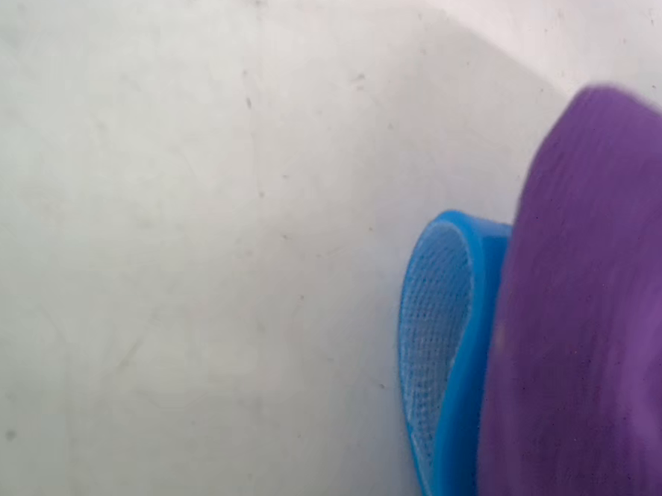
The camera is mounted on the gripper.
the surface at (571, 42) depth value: 6.1 inches
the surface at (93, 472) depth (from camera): 3.0 inches
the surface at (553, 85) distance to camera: 5.8 inches
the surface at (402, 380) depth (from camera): 4.0 inches
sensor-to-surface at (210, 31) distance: 3.6 inches
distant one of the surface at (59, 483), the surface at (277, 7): The surface at (277, 7)
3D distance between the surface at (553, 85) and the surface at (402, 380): 4.0 inches
